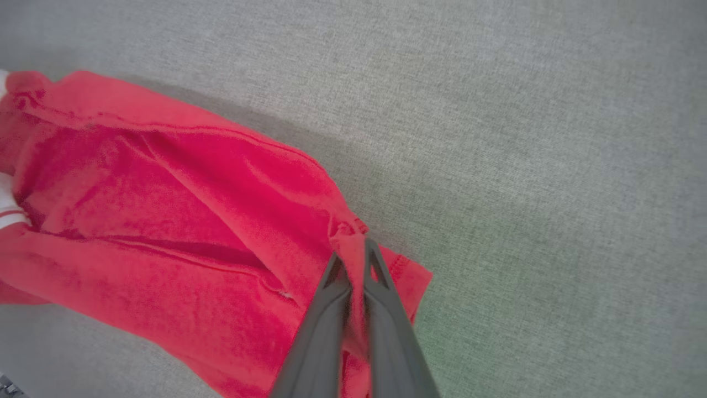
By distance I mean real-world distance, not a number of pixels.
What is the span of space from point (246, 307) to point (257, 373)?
0.035 metres

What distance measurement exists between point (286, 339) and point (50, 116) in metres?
0.211

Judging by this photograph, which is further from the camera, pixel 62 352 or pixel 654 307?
pixel 62 352

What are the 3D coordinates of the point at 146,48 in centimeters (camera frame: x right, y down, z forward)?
(-16.3, -11.7, 20.8)

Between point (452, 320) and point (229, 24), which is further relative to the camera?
point (229, 24)

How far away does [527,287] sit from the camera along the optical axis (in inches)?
5.60

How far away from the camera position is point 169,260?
162 millimetres

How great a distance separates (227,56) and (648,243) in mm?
285

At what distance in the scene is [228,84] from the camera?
0.194 m

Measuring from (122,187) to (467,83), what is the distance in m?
0.233

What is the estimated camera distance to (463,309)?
0.479 ft

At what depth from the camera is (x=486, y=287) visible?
146 mm

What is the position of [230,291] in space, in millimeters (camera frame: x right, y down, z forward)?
(-70, 53, 154)

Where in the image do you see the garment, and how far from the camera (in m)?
(166, 221), 0.169 m

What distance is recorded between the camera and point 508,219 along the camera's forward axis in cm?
15.0

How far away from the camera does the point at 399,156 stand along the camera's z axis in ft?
0.550

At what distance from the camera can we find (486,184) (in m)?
0.155
